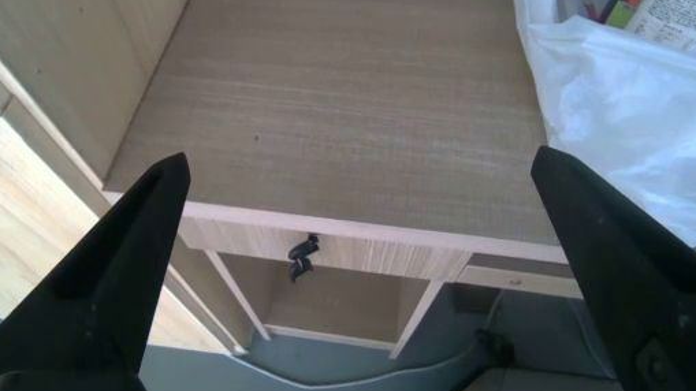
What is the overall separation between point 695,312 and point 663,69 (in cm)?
28.6

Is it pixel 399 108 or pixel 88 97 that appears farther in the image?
pixel 399 108

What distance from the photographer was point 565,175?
0.372ft

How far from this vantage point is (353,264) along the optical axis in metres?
0.48

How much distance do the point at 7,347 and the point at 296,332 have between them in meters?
0.94

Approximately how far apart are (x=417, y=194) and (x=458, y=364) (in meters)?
0.76

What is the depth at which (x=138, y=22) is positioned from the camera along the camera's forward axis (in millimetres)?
394

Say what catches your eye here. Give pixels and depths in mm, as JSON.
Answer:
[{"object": "bag", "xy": [632, 110], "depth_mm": 319}]

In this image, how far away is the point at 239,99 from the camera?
419 mm

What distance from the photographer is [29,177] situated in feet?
1.08

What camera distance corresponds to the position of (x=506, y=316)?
1061 millimetres

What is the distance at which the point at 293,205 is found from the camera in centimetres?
36.4

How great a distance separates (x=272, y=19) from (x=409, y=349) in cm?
79.7

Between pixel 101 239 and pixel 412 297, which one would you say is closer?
pixel 101 239

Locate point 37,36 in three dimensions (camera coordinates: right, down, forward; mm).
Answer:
(-205, -105, 275)

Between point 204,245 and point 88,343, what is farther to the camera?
point 204,245

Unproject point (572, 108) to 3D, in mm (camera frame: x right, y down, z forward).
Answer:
(169, -65, 344)

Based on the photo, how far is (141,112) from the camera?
0.41 metres
